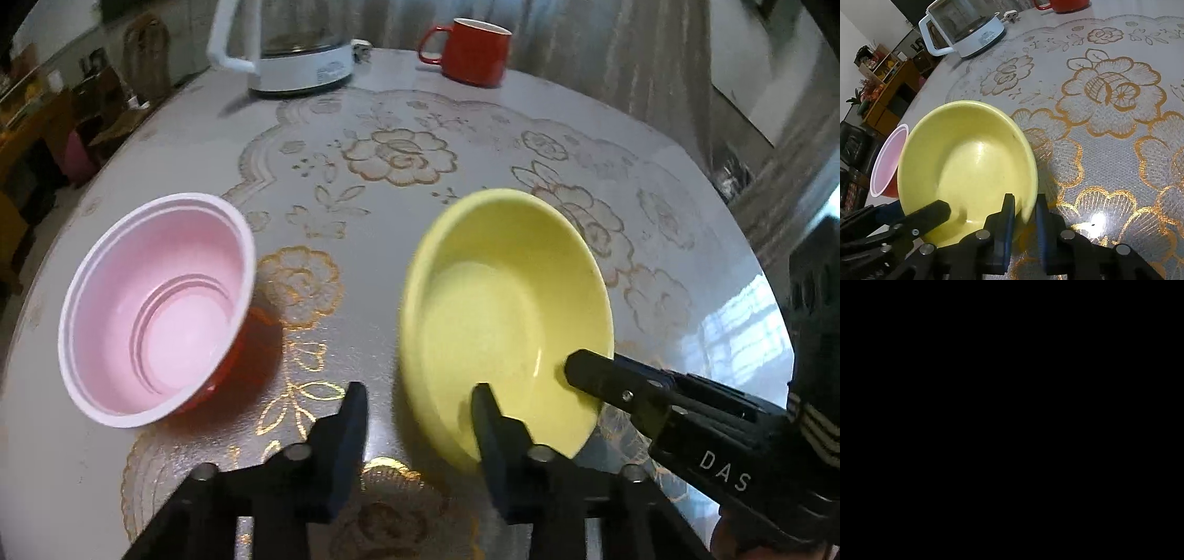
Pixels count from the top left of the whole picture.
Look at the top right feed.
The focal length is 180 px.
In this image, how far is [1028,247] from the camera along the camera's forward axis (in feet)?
0.394

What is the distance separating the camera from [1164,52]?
144 mm

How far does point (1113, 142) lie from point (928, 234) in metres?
0.173

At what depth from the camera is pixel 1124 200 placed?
0.104m

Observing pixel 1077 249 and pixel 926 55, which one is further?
pixel 926 55

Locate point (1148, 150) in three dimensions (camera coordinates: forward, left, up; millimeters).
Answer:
(111, -104, -7)

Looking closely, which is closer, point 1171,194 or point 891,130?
point 1171,194

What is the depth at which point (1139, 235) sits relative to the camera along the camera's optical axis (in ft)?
0.281

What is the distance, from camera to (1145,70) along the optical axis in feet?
0.483

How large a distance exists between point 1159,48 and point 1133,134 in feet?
0.462

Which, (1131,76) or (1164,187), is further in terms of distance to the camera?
(1131,76)

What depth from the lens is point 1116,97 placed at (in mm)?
150

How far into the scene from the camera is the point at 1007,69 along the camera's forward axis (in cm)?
27.4

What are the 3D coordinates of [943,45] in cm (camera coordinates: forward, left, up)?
(37.5, 16.6, 22.6)

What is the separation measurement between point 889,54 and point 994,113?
128.16 inches

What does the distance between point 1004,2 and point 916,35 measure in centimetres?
134.0

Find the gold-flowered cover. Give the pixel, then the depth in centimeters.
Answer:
[1162, 151], 10.4 centimeters

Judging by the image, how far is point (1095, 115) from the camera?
6.00 inches
